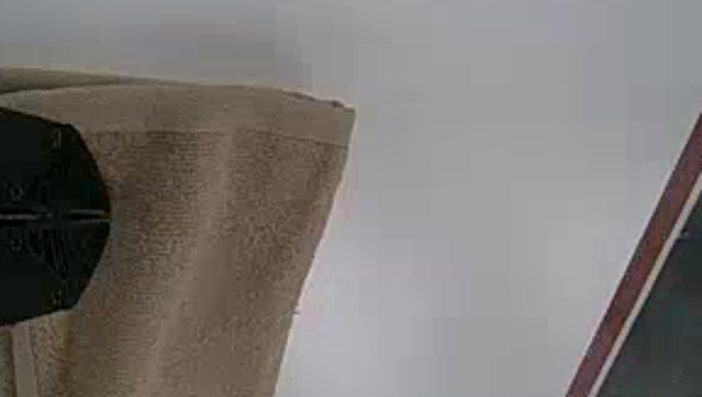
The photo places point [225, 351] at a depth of 286 millimeters.
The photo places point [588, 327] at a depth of 558 millimeters.
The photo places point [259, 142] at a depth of 246 millimeters.
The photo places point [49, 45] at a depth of 193 millimeters.
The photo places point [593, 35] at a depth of 373 millimeters.
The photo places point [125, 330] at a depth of 237 millimeters.
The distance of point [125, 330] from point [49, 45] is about 130 millimeters.
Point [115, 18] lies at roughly 203 millimeters from the camera.
